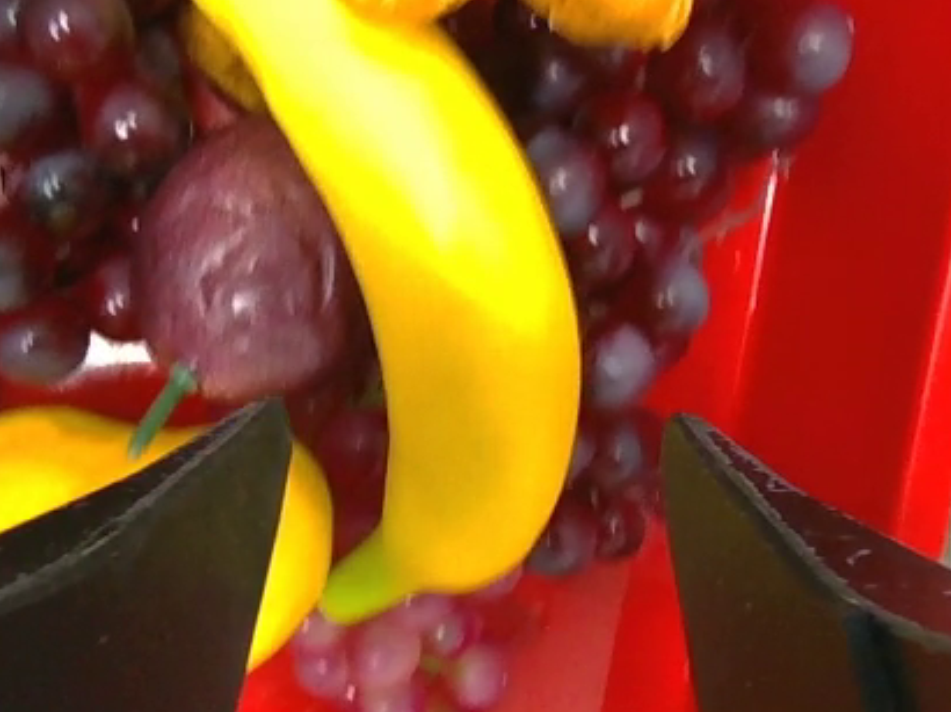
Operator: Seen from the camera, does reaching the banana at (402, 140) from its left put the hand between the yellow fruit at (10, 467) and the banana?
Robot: yes
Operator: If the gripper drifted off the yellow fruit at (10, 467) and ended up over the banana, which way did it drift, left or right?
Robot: right
